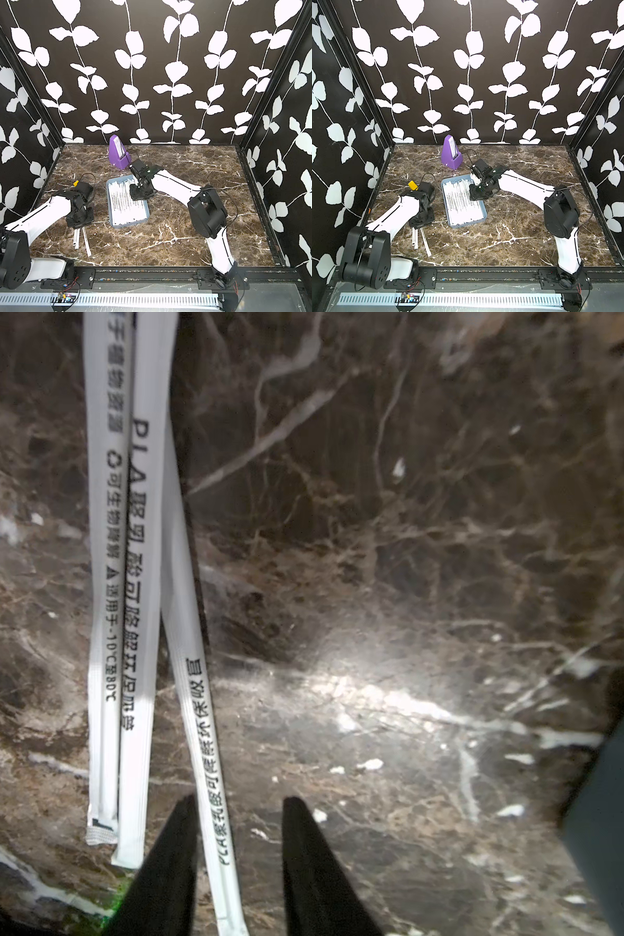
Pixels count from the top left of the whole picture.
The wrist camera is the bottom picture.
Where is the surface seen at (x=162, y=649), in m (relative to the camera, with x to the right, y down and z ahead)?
(-0.050, 0.008, 0.109)

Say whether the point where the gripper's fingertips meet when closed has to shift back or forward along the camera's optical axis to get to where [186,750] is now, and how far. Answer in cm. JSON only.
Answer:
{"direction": "forward", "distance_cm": 3.1}

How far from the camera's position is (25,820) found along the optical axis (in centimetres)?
13.1

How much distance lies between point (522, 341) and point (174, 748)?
0.15 metres

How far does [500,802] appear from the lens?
147 mm

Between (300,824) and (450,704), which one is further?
(450,704)

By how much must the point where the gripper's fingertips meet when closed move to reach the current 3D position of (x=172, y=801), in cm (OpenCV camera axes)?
(-3.4, 1.9, 3.9)

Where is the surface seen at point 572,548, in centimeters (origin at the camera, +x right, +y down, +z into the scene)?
(6.8, -1.9, 11.3)

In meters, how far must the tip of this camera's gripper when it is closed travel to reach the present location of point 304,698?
0.04

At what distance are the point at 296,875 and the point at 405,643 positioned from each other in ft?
0.22

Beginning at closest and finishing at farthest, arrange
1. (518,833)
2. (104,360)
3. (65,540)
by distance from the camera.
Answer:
(104,360) → (65,540) → (518,833)

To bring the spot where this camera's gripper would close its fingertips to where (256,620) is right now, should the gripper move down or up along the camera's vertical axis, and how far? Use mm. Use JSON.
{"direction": "up", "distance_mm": 49}

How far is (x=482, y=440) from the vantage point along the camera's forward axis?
9.9 centimetres

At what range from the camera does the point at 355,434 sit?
0.308ft

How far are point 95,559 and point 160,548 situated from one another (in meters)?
0.02

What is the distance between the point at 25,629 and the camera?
0.330ft

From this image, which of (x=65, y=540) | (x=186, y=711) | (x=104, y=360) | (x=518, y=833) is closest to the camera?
(x=104, y=360)

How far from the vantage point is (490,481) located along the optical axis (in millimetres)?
103

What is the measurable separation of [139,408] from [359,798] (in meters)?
0.14

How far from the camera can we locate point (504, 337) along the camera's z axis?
91 millimetres

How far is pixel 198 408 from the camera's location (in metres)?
0.09

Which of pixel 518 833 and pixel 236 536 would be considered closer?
pixel 236 536

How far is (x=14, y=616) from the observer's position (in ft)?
0.32

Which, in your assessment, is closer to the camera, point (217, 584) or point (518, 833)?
point (217, 584)

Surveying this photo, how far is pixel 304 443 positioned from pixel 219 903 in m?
0.17

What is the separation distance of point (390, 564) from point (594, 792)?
0.10 m

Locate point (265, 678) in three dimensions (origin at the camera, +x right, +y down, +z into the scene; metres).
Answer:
(-0.016, 0.017, 0.117)
